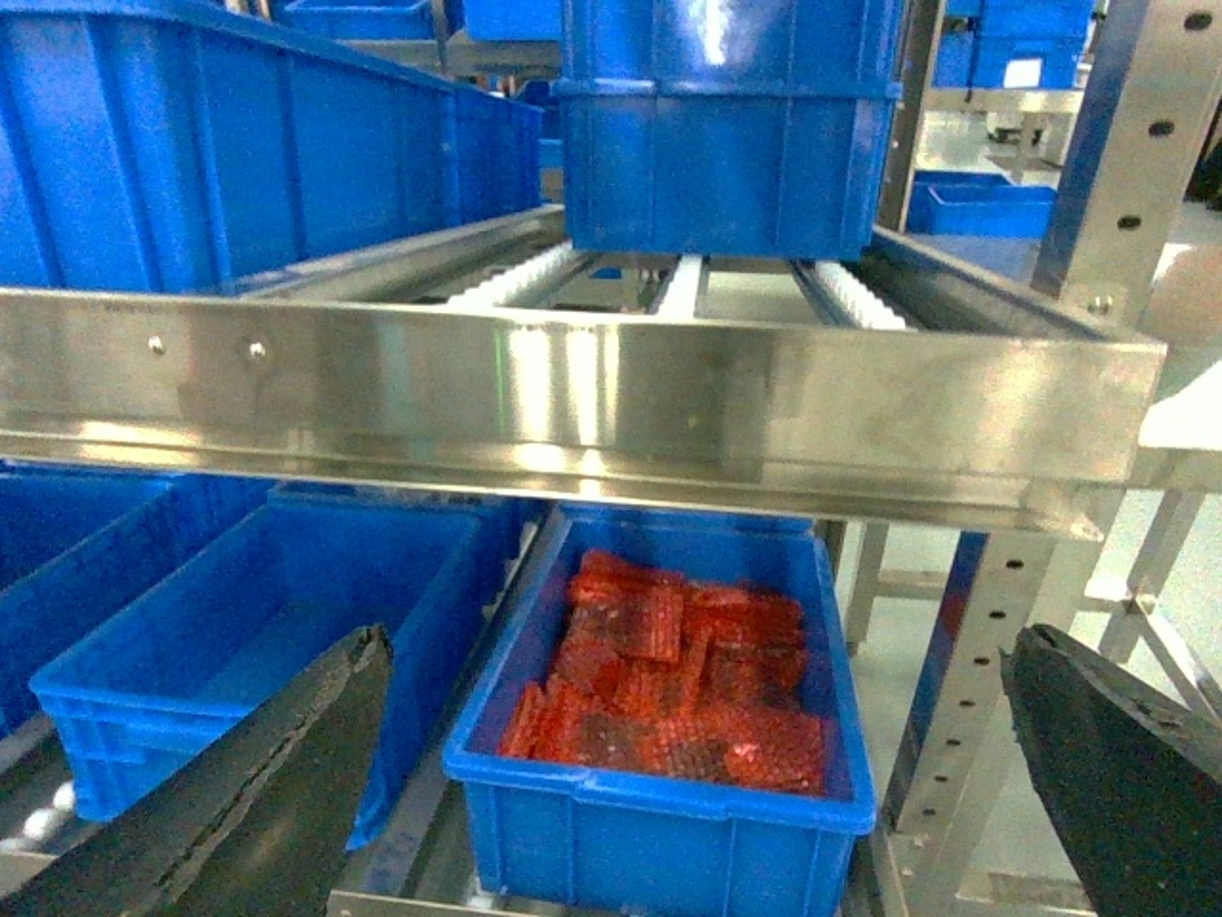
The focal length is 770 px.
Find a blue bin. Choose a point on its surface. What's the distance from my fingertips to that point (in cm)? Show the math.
Where the fingertips would meet: at (691, 647), depth: about 10.1 cm
Blue bin: at (575, 835), depth: about 64.1 cm
Ahead = object depth - fingertip depth = 64.1 - 10.1 = 54.0 cm
Right of the fingertips: about -4.9 cm
Down from the fingertips: about 28.2 cm
Straight-line distance = sqrt(ahead^2 + right^2 + down^2) = sqrt(54.0^2 + (-4.9)^2 + 28.2^2) = 61.1 cm
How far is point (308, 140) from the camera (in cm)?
54.6
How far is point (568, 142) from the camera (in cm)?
72.8
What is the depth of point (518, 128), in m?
1.04
